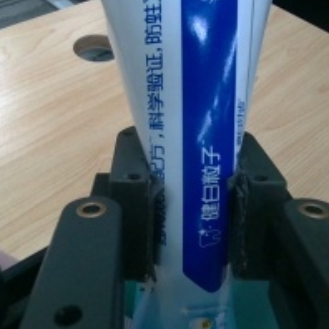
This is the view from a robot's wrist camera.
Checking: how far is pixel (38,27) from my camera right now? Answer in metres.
0.376 metres
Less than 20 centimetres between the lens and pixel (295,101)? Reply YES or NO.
NO
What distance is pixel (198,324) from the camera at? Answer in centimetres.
9.2 centimetres
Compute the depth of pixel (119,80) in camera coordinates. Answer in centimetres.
33.5 centimetres
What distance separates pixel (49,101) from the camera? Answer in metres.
0.306 metres
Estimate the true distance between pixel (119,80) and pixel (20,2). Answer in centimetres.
148.5 centimetres
